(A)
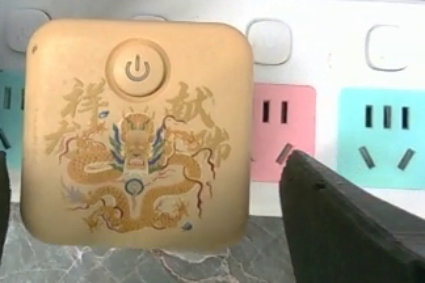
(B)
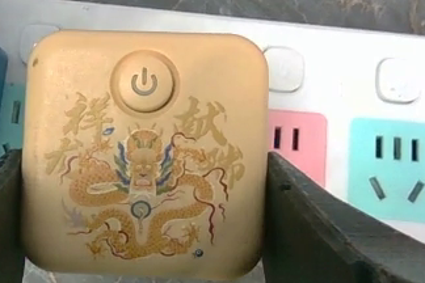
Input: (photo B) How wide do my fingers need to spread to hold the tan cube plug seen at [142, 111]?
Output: Close to 5.5 centimeters.
